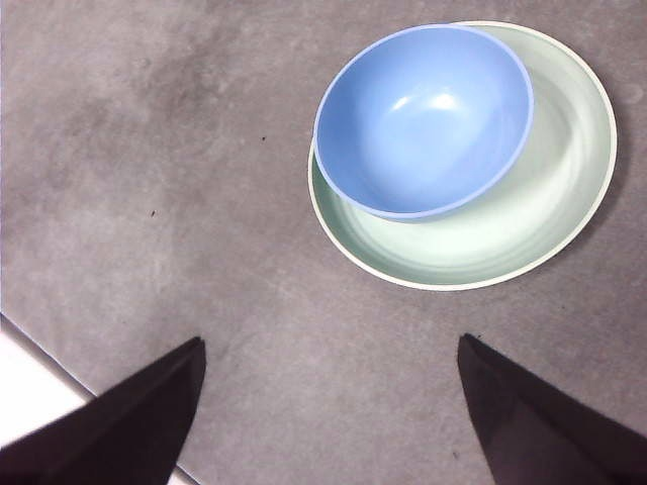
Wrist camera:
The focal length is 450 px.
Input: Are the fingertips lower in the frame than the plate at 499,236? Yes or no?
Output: yes
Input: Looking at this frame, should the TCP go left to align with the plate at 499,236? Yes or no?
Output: no
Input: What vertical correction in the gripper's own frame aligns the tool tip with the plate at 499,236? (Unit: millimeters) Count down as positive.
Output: 34
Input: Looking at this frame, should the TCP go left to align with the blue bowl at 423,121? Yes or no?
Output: no
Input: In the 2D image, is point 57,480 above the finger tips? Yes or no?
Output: no
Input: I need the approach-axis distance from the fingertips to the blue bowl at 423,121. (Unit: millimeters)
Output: 257
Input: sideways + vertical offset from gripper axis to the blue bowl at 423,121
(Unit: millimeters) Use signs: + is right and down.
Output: (70, -31)
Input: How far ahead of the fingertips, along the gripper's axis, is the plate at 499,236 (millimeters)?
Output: 178
